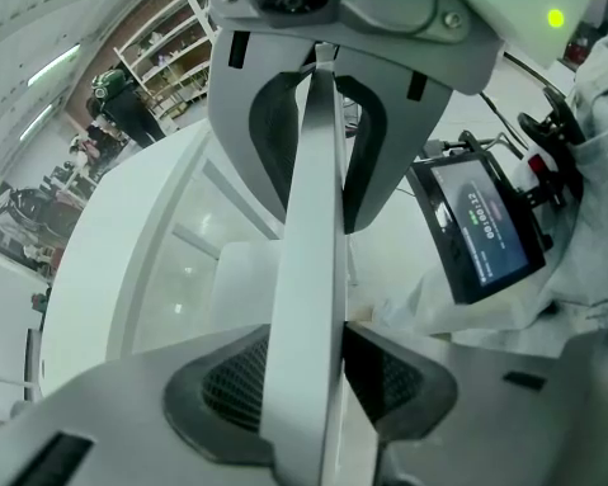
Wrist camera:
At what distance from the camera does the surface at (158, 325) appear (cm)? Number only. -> 112.1
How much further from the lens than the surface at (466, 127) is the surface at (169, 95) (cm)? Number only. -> 179.0
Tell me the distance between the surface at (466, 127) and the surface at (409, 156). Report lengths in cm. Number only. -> 183.9
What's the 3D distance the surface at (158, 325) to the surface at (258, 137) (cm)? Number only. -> 159.5
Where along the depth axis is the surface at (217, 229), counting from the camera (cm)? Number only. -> 131.2
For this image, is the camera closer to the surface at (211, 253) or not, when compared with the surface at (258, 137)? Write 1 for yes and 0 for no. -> 0
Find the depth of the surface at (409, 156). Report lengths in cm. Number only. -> 6.9
